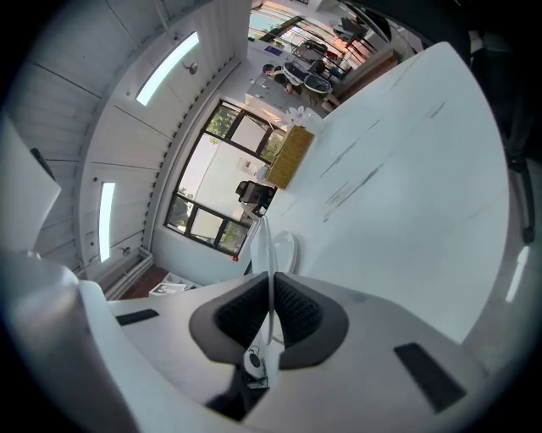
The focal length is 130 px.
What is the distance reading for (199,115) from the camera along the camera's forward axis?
2317mm

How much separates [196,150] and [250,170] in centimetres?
151.9

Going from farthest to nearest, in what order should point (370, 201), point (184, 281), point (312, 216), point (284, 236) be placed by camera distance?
point (184, 281) > point (284, 236) > point (312, 216) > point (370, 201)

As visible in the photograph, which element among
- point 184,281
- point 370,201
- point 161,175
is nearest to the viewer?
point 370,201

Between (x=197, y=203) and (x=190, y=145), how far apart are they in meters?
1.41

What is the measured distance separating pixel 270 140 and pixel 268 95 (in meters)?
1.12

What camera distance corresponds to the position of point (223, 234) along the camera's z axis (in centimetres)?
317.9

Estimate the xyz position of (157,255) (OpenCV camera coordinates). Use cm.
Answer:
(-309.4, 120.6, 260.6)

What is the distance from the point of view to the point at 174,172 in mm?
2436

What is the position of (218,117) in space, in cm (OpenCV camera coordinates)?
(-136.1, -235.8, 264.2)

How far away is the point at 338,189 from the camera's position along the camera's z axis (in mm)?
220

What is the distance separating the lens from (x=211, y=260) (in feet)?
9.74

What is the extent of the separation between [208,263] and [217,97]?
13.715 feet

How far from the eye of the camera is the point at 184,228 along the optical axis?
2929mm

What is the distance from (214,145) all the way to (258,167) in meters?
1.31

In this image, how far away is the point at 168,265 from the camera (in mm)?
2707

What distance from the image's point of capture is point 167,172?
7.560ft

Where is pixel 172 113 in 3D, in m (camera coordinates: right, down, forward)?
(-1.958, -1.891, 1.725)

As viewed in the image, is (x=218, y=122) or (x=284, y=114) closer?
(x=284, y=114)

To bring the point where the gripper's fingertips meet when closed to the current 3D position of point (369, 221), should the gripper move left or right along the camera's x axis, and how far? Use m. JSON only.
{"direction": "right", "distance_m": 0.127}

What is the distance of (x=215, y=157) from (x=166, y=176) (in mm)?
1224

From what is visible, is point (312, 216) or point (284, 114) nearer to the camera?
point (312, 216)

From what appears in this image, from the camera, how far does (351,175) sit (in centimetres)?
20.2

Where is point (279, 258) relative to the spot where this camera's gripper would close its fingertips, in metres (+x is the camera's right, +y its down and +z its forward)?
(0.024, 0.064, 0.194)

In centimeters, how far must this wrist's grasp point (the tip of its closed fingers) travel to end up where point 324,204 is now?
18.6

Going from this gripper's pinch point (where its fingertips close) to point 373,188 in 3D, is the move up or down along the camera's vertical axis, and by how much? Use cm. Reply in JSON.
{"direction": "up", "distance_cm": 8.4}

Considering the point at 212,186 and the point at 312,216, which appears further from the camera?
the point at 212,186
